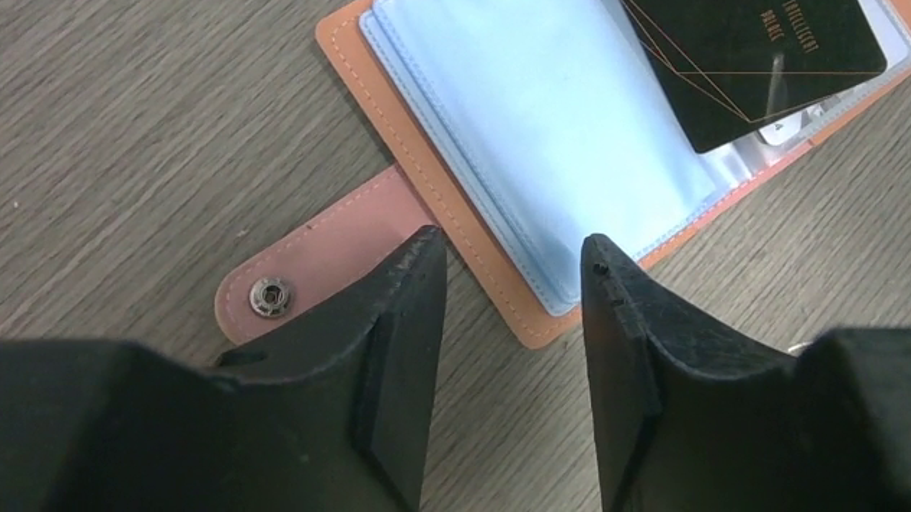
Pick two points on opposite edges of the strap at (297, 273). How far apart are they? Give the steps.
True size ≈ 5.9 cm
Endpoints: (220, 324), (416, 195)
Size in the image = sqrt((416 - 220)^2 + (324 - 195)^2) = 235 px
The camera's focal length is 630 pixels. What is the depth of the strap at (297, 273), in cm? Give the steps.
Distance from the camera = focal length * true size / size in the image = 630 * 5.9 / 235 = 15.8 cm
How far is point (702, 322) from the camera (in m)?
0.089
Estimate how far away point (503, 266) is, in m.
0.167
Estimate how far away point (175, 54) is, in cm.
16.3
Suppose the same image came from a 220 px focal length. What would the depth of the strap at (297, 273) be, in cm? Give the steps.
Distance from the camera = focal length * true size / size in the image = 220 * 5.9 / 235 = 5.5 cm
